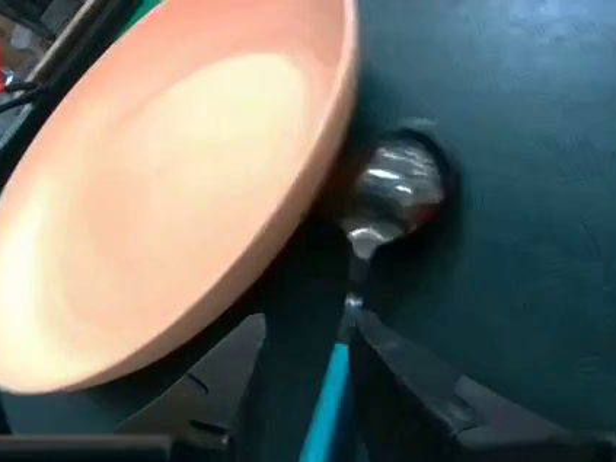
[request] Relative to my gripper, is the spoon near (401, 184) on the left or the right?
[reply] In the photo, the spoon near (401, 184) is found to the right of the gripper.
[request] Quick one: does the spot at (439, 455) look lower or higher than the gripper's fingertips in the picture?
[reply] The spot at (439, 455) is lower in the picture.
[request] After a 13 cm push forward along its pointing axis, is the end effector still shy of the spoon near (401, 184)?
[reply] No
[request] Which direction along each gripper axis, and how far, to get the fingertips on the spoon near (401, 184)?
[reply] Measured from the fingertips in the end effector's frame, the spoon near (401, 184) lies 2.9 cm to the right, 2.5 cm up and 5.2 cm forward.
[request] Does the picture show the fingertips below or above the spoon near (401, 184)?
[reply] In the picture, the fingertips are below the spoon near (401, 184).
